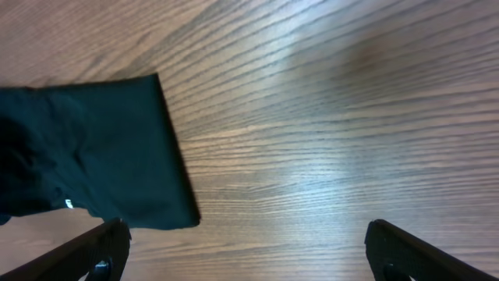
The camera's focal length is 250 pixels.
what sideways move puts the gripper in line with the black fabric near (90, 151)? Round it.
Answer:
My estimate is 22 cm to the left.
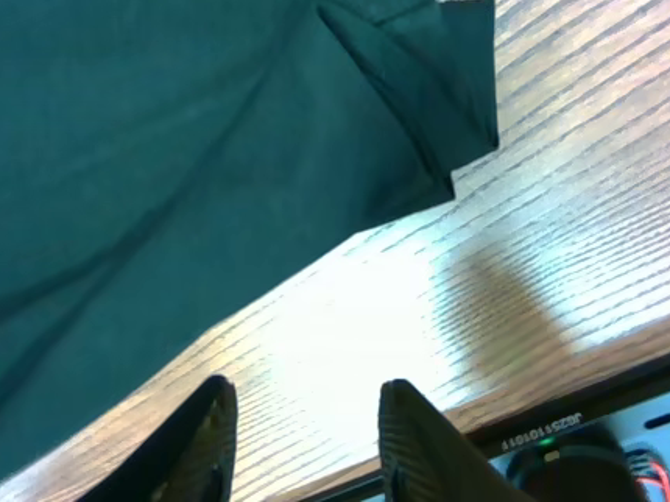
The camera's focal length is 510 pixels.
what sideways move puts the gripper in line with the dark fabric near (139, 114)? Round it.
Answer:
My estimate is 9 cm to the left.
